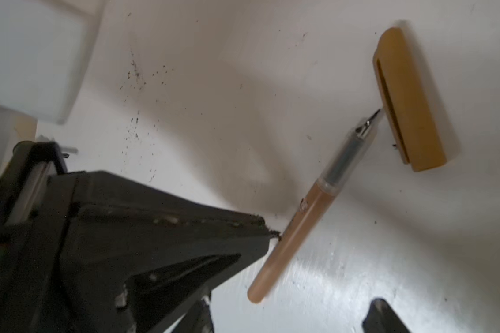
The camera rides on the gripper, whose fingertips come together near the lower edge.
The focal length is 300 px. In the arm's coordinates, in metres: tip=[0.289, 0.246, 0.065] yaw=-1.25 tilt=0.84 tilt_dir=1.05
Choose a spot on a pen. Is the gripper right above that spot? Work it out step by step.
Pen: pixel (315, 203)
Spot straight below the gripper: (358, 273)
Offset right in the picture ≈ -0.021 m
Offset up in the picture ≈ 0.030 m
Picture right, in the arm's axes = (cos(yaw), sin(yaw)) = (cos(-1.25), sin(-1.25)) = (0.315, -0.949)
Picture up, in the arm's axes = (-sin(yaw), cos(yaw)) = (0.949, 0.315)
Move = offset right × picture right + offset up × picture up = -0.021 × (0.315, -0.949) + 0.030 × (0.949, 0.315) = (0.022, 0.029) m
New position = tip + move = (0.289, 0.246) + (0.022, 0.029) = (0.311, 0.275) m
Distance to move = √(0.022² + 0.029²) = 0.036 m
Lined up (within 0.02 m)? 0.036 ≥ 0.02, so no
